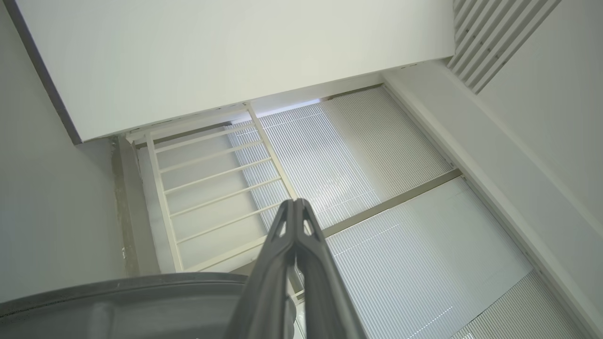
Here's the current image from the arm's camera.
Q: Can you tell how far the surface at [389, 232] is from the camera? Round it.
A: 1.32 metres
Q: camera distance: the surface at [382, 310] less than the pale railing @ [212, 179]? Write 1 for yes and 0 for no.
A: 1
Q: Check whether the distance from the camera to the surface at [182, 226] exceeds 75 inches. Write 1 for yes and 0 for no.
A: 0
